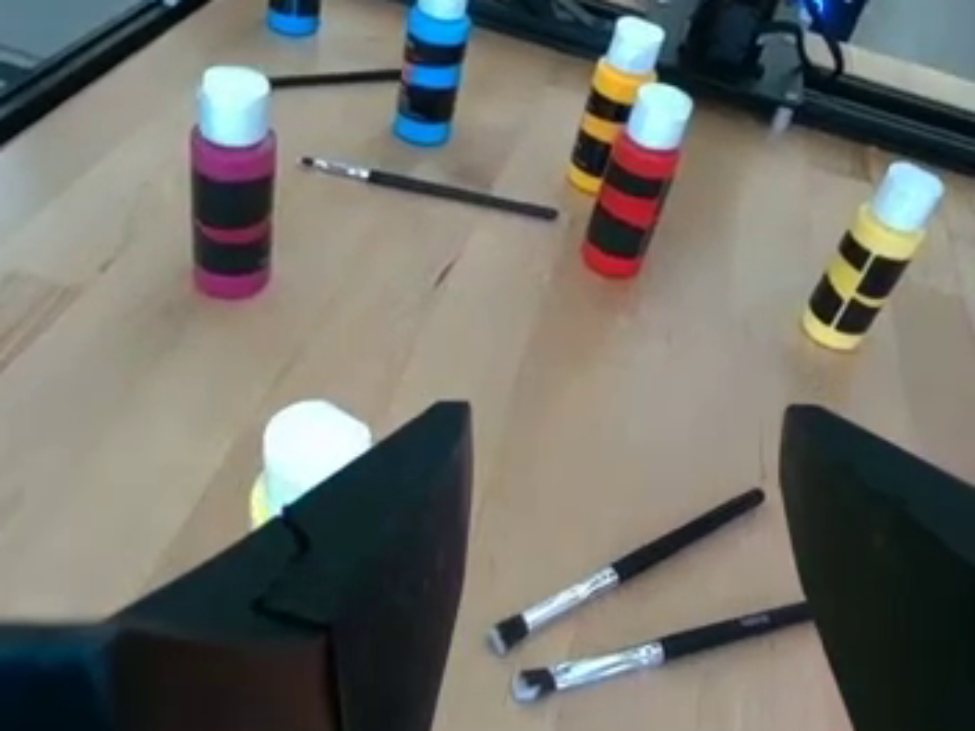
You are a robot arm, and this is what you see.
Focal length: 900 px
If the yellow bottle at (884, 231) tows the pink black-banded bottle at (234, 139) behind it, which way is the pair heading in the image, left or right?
right
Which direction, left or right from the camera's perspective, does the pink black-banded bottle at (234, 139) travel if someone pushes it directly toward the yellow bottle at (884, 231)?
right
